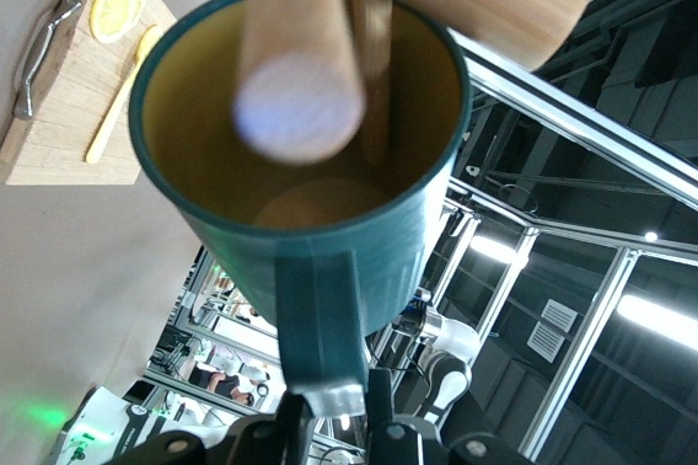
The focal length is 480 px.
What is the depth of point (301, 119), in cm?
9.0
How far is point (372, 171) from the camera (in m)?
0.173
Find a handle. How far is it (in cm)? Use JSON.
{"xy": [69, 3], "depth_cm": 40.9}
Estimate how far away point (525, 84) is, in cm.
63.4
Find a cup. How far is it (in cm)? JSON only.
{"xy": [326, 242], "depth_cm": 9.3}
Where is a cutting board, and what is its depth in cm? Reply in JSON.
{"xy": [80, 76], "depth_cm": 45.7}
